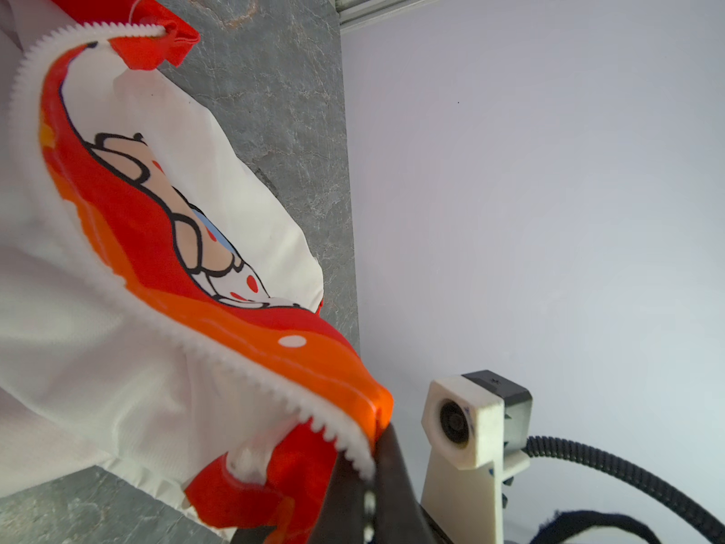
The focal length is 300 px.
Input: Find the depth of the spot at pixel (x=605, y=65). Use cm. Use a full sentence.
Output: Relative to the camera, the spot at pixel (x=605, y=65) sits at a depth of 43.7 cm.
Input: Find the depth of the spot at pixel (x=627, y=280). Use cm. Use a full sentence.
Output: From where the picture was taken, the spot at pixel (x=627, y=280) is about 46.9 cm away.
Input: What is the depth value of the spot at pixel (x=382, y=240) in cm? Use a full sentence.
Output: In this image, the depth of the spot at pixel (x=382, y=240) is roughly 59.7 cm.
Input: Depth reading at the spot at pixel (x=514, y=102) in cm? Use a full sentence.
Output: Looking through the camera, the spot at pixel (x=514, y=102) is about 48.6 cm away.
Input: does the spot at pixel (x=443, y=262) sit further than 20 cm away from the lens
Output: yep
Input: How far does the camera sit from the spot at pixel (x=49, y=442) in cm? Use a full sentence.
Output: The camera sees the spot at pixel (x=49, y=442) at a depth of 16.5 cm.
Input: Quick one: depth of the spot at pixel (x=642, y=277) in cm? Use a full sentence.
Output: The estimated depth of the spot at pixel (x=642, y=277) from the camera is 46.1 cm.
Input: How far is the spot at pixel (x=382, y=240) to the spot at pixel (x=627, y=280) in cm? Use a full sentence.
Output: From the spot at pixel (x=382, y=240) to the spot at pixel (x=627, y=280) it is 39.5 cm.
